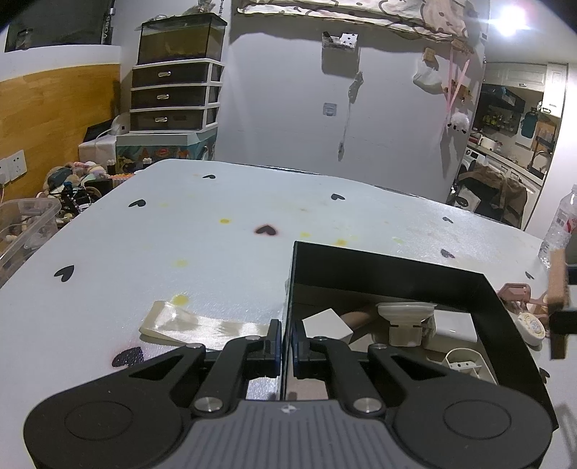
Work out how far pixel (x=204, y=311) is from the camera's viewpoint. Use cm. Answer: It's about 23.3cm away.
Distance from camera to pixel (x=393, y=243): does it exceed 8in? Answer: yes
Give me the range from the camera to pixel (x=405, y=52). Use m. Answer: It's roughly 0.779m from the lens.
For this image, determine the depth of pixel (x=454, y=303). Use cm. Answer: 24.2cm or so.
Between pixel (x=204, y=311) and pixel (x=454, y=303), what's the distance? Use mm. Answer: About 250mm apart.
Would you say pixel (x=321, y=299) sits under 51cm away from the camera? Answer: yes
